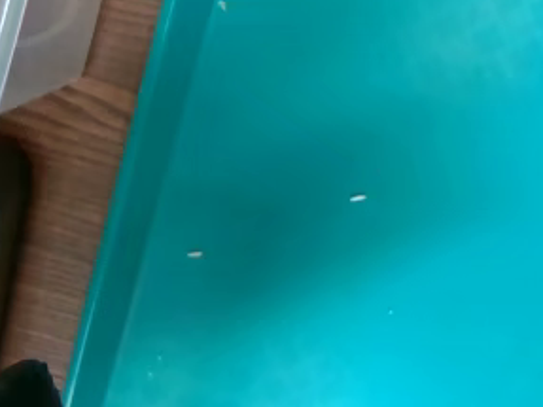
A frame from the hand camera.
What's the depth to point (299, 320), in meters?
0.279 m
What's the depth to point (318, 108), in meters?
0.252 m
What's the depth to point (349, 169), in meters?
0.258 m
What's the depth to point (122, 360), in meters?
0.292 m
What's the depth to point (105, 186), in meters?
0.274 m
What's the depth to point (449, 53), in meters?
0.242 m
